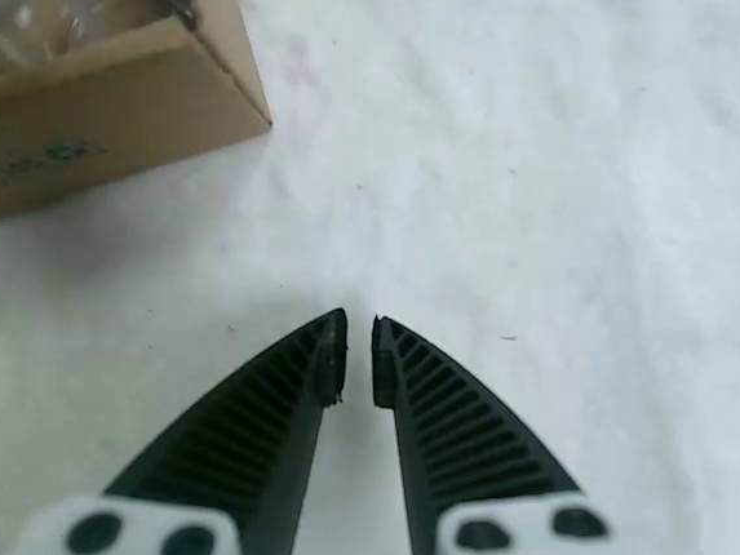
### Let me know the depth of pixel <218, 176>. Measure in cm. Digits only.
19.3

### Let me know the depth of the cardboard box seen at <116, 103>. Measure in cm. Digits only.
14.1

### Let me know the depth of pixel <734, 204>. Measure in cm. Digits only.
17.8

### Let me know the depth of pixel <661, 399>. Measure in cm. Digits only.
17.3

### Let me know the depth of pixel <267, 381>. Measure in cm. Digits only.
11.6

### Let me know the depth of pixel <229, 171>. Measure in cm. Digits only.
19.3

